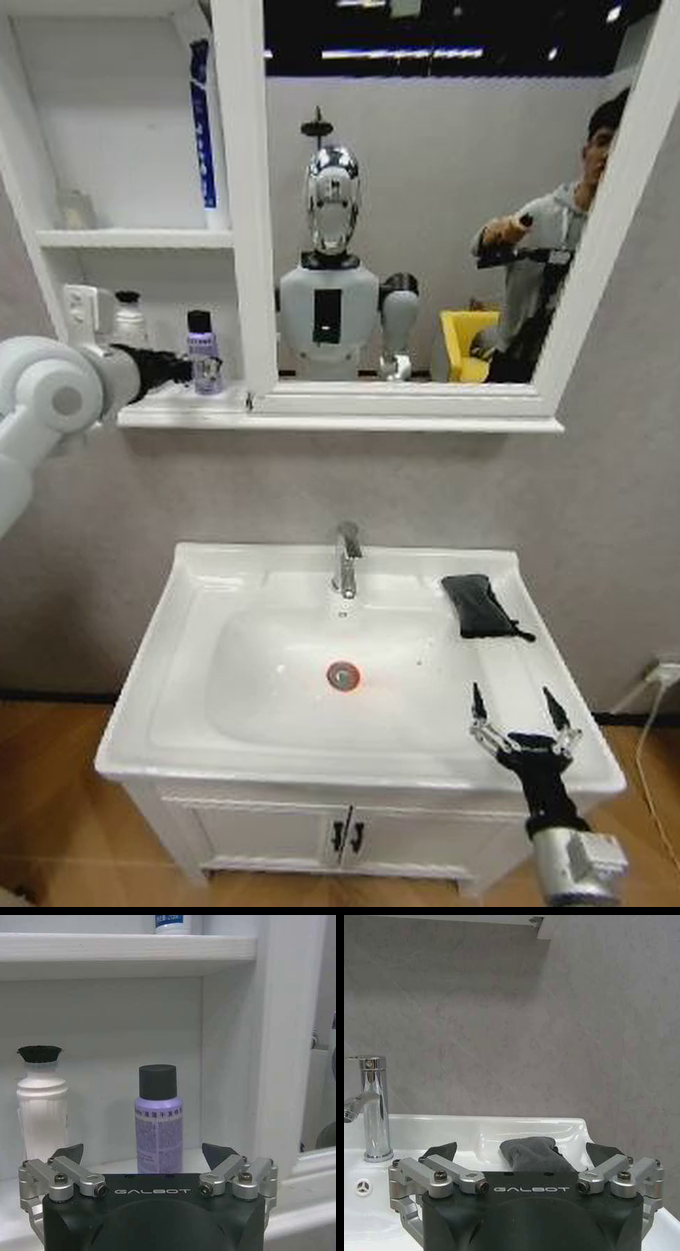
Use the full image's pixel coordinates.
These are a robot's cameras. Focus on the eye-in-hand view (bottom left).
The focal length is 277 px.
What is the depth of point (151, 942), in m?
0.197
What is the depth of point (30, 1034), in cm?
28.1
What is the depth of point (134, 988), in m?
0.294
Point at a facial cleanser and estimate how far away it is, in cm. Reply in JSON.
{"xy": [41, 1114], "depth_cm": 21.1}
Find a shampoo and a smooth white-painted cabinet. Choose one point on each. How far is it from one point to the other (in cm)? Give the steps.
Shampoo: pixel (159, 1118), depth ≈ 24.2 cm
Smooth white-painted cabinet: pixel (80, 946), depth ≈ 18.7 cm
Offset in the image plane ≈ 13.7 cm
Depth offset = 24.2 - 18.7 = 5.5 cm
Total distance = √(offset in the image plane² + depth offset²) = √(13.7² + 5.5²) = 14.8 cm
